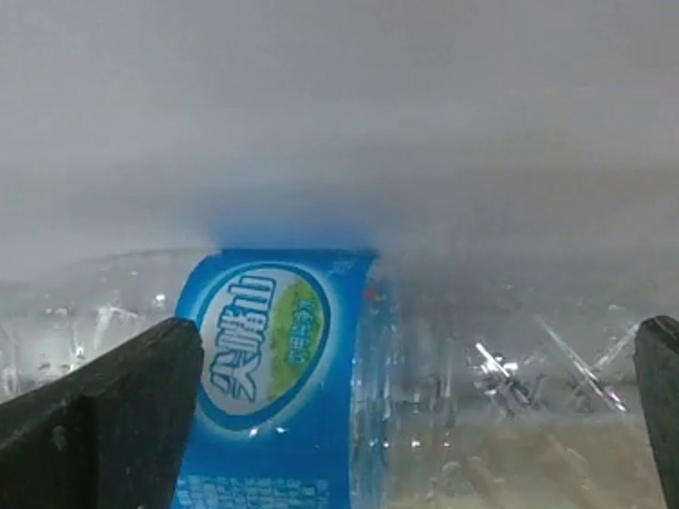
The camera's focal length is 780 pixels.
Compare the depth of point 519,342 and point 569,127; which is closer to the camera?
Point 569,127
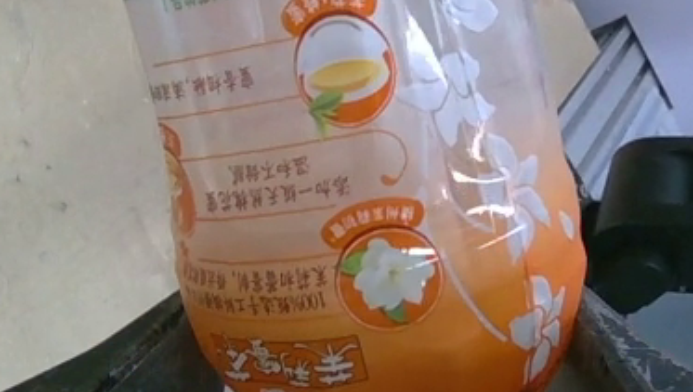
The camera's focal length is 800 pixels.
Compare the depth of point 114,132 and point 93,370; which is closer to the camera?
Point 93,370
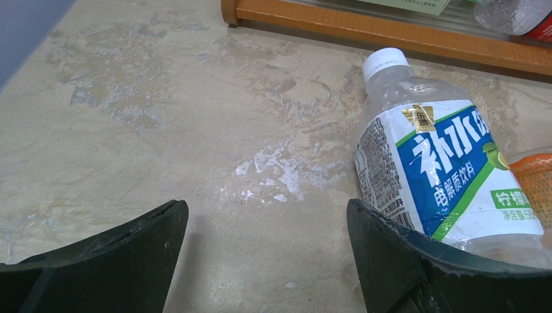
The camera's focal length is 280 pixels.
Compare the depth of point 15,134 and point 84,246; which is closer to the camera?
Point 84,246
